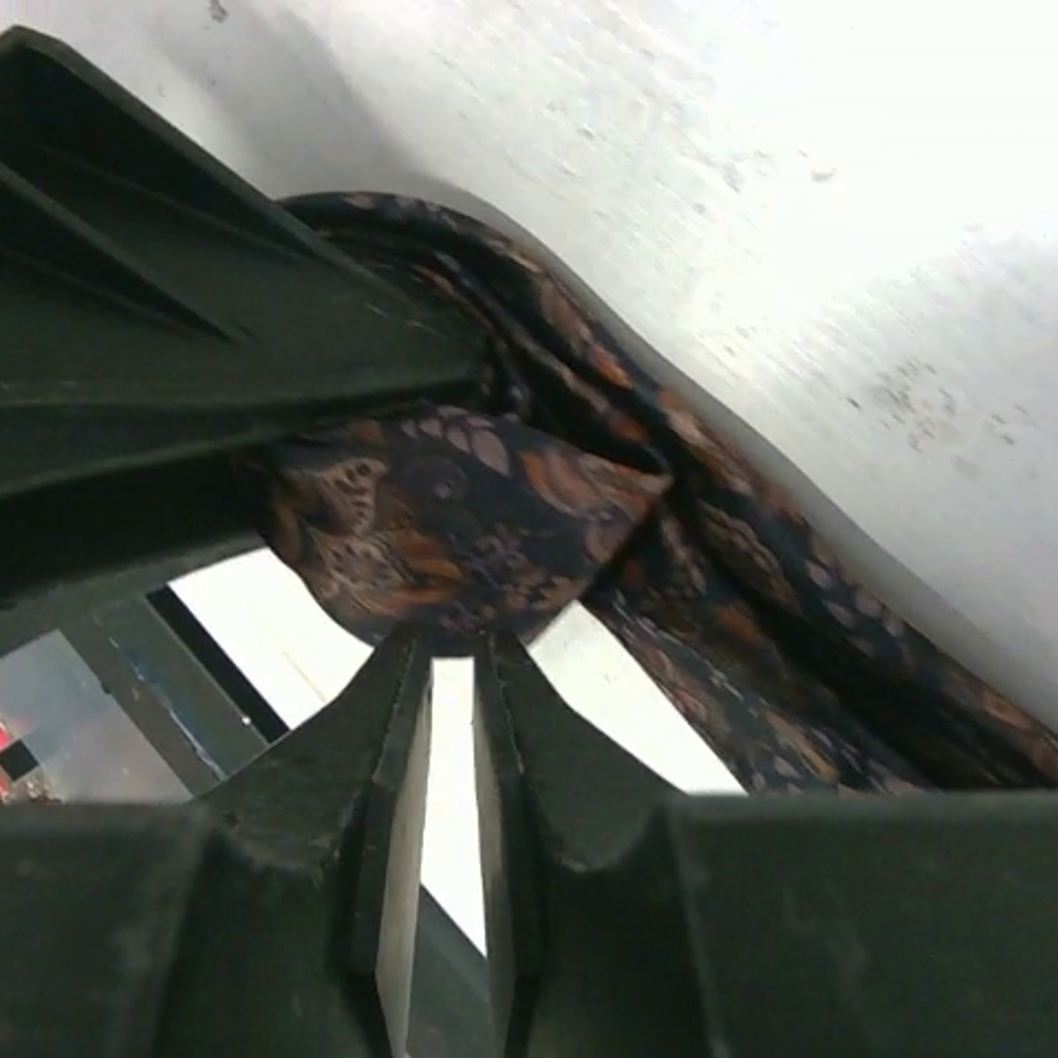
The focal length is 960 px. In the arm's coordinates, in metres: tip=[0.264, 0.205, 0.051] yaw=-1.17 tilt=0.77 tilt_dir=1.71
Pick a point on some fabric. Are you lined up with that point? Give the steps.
Fabric: pixel (543, 497)
Going straight down, the gripper lands at: (454, 641)
Gap right in the image ≈ 0.004 m
Gap up in the image ≈ 0.023 m
Image right, in the arm's axes = (cos(yaw), sin(yaw)) = (cos(-1.17), sin(-1.17)) = (0.390, -0.921)
Image up, in the arm's axes = (-sin(yaw), cos(yaw)) = (0.921, 0.390)
Move = gap right · image right + gap up · image up = 0.004 · (0.390, -0.921) + 0.023 · (0.921, 0.390) = (0.023, 0.005) m
Target = tip + move = (0.264, 0.205) + (0.023, 0.005) = (0.287, 0.210) m
Length of the move = √(0.023² + 0.005²) = 0.024 m
Lined up (within 0.02 m)? 0.024 ≥ 0.02, so no
